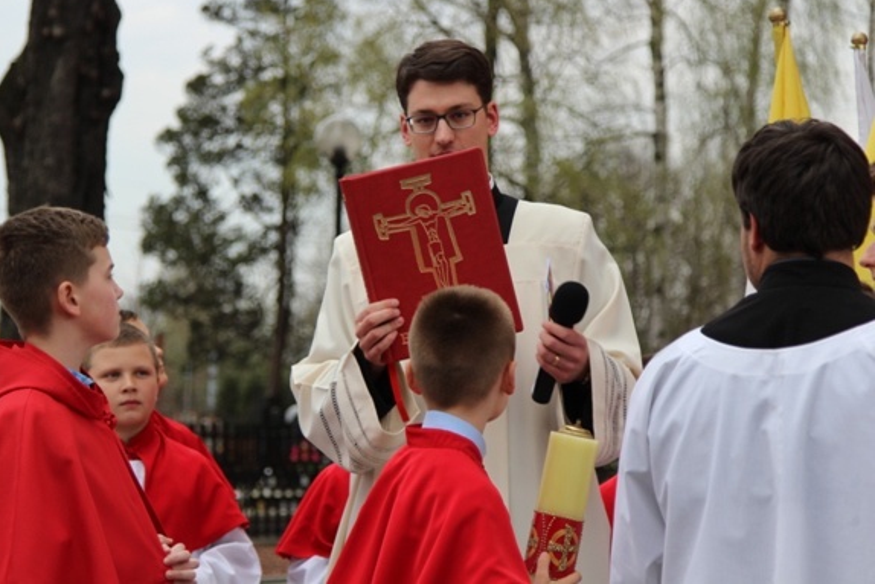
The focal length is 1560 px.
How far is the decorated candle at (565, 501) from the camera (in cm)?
361.1
